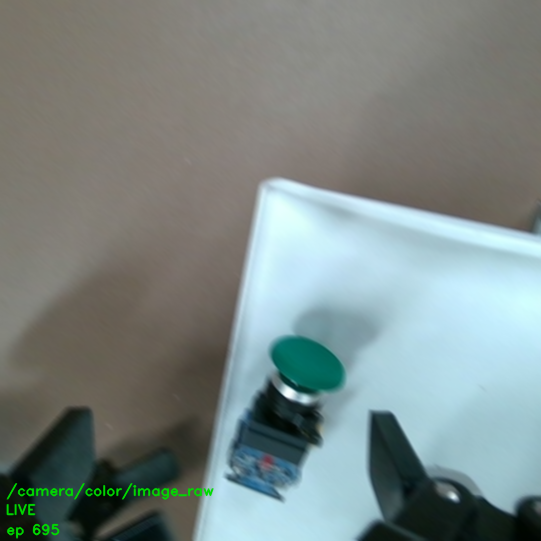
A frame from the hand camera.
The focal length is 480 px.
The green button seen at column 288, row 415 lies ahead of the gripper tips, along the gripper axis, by 7 centimeters.
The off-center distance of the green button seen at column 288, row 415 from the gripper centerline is 2 centimeters to the right.
